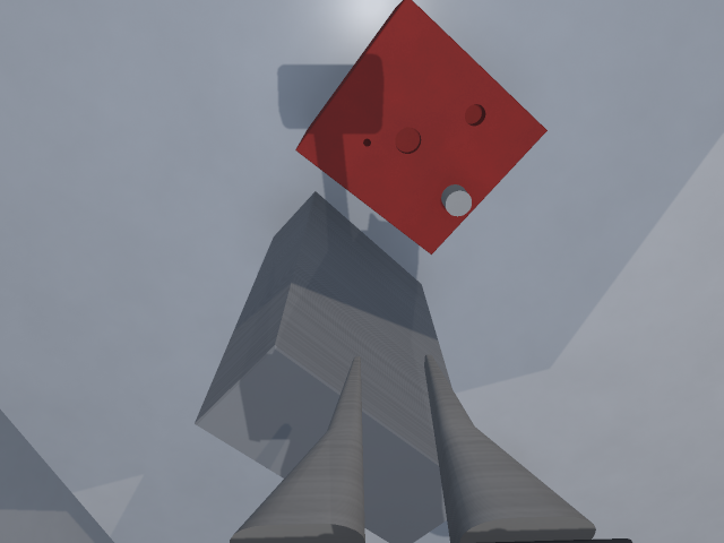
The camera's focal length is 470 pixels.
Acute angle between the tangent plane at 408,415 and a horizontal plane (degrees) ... 90°
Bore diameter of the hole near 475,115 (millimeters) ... 12 mm
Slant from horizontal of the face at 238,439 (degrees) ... 0°
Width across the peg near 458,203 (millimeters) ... 15 mm
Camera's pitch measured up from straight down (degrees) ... 25°
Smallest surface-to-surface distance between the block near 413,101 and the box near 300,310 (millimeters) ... 32 mm
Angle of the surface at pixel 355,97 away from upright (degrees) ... 90°
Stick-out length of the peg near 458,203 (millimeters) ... 13 mm
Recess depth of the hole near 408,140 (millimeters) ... 5 mm
